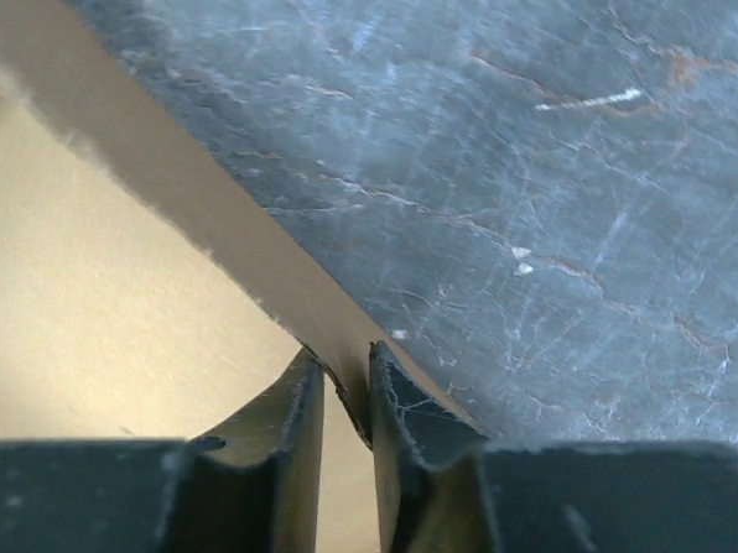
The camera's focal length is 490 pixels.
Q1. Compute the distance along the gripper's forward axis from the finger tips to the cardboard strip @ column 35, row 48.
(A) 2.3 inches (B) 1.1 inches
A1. A

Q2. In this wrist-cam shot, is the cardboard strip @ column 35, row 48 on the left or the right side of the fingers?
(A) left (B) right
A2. A

